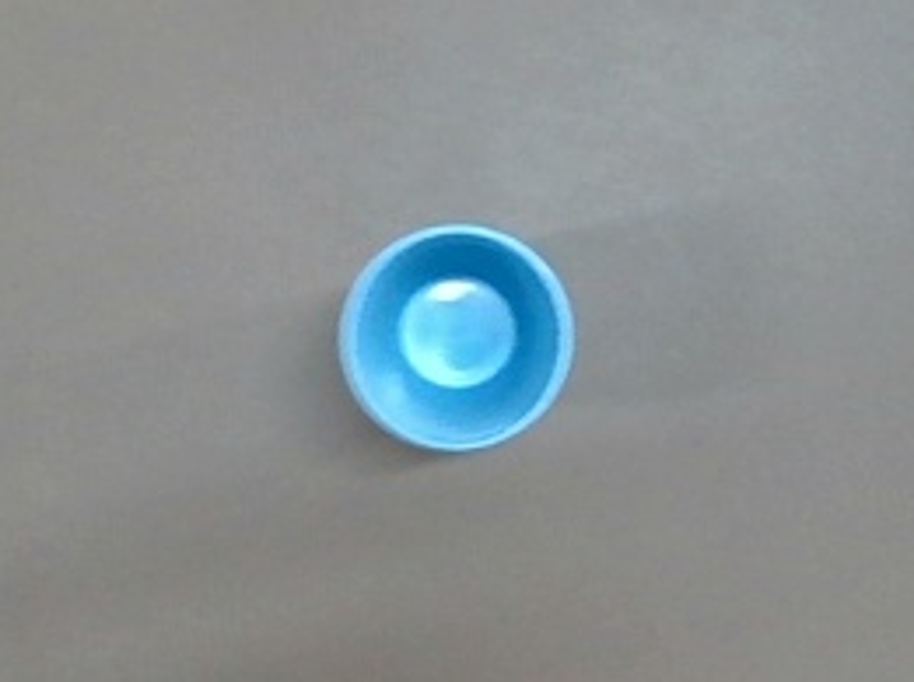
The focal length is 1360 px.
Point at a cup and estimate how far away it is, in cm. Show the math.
Pixel: (453, 341)
Endpoints: (341, 337), (572, 337)
Size in the image = 572 - 341 = 231 px
Real size ≈ 9.1 cm
Depth = focal length × real size / size in the image = 1360 × 9.1 / 231 = 53.6 cm
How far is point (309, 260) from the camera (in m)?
0.579
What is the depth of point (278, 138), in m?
0.574
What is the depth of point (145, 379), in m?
0.583
